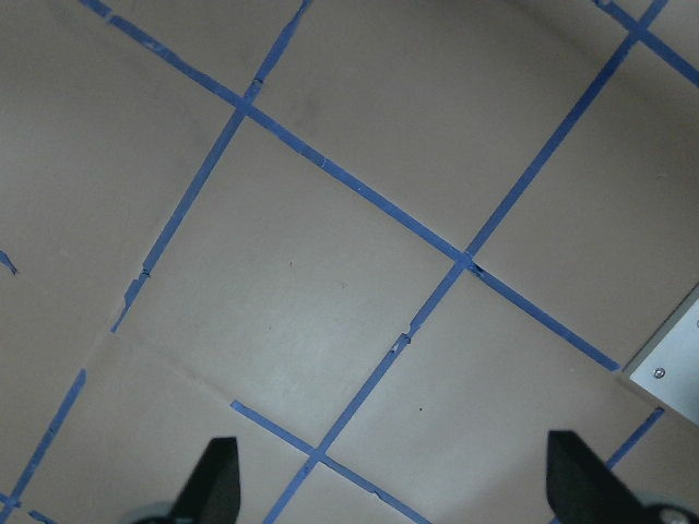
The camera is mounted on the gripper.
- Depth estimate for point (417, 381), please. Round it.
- 49 cm from the camera.
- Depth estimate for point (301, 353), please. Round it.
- 49 cm from the camera.
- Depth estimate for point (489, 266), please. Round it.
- 46 cm from the camera.
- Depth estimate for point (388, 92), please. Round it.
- 43 cm from the camera.
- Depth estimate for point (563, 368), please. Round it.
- 49 cm from the camera.
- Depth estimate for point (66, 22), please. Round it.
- 43 cm from the camera.
